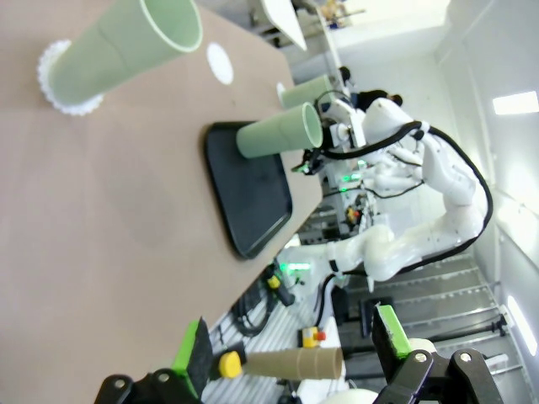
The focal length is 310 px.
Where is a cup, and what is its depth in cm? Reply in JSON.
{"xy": [295, 130], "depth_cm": 55.2}
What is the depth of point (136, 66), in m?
0.232
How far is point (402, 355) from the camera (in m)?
0.101
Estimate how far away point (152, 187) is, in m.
0.384
